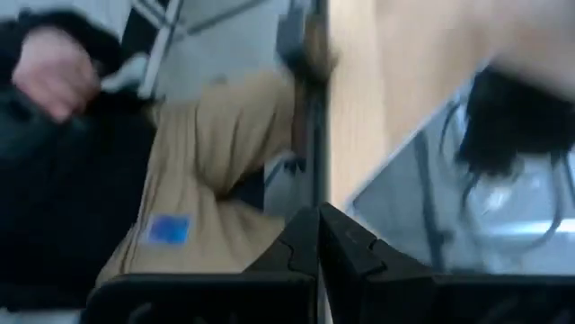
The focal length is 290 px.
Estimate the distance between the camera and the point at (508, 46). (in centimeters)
18.9 cm.
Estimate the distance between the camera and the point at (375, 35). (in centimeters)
24.6 cm.
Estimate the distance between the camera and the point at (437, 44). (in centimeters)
21.5 cm.
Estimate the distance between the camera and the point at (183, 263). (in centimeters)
50.0 cm.
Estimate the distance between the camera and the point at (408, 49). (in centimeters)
22.5 cm.
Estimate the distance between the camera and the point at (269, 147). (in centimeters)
64.3 cm.
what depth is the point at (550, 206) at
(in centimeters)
15.0 cm.
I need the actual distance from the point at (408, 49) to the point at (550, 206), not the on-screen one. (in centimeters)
14.1 cm.
